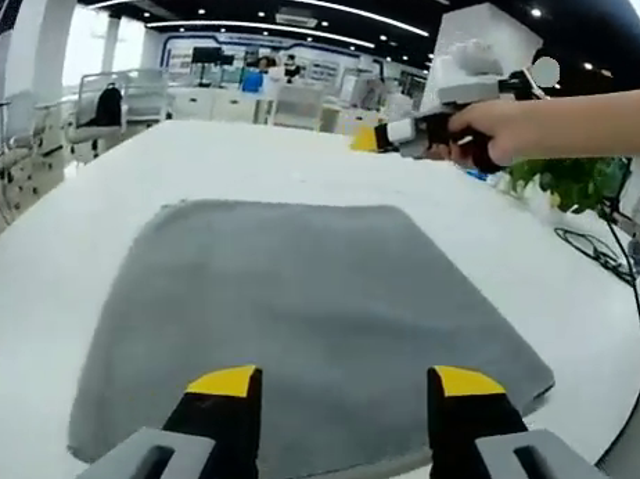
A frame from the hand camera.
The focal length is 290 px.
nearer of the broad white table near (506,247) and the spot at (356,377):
the spot at (356,377)
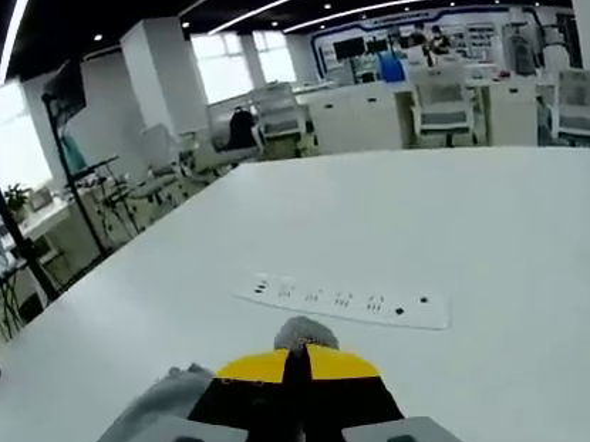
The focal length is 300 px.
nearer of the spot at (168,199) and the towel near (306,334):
the towel near (306,334)
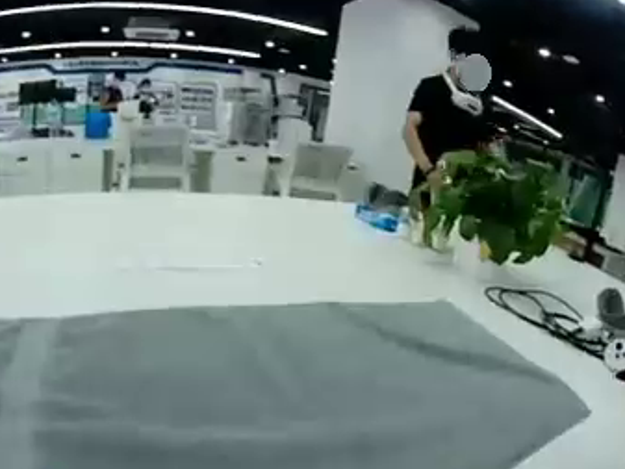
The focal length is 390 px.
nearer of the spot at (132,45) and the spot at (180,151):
the spot at (180,151)
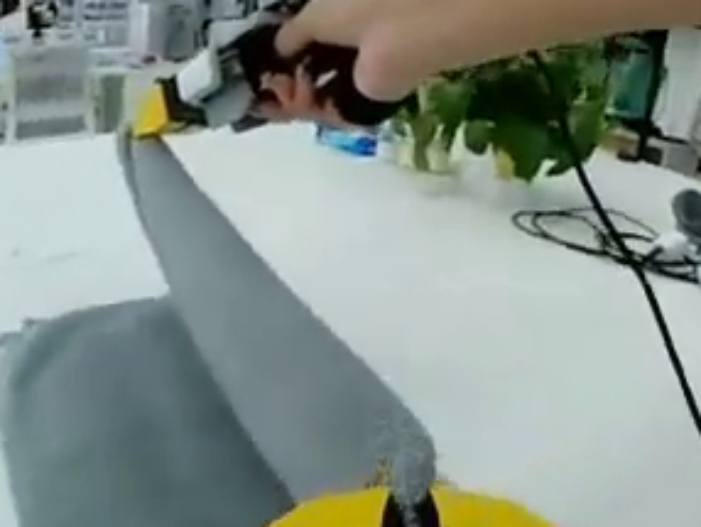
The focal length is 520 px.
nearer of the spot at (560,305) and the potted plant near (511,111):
the spot at (560,305)
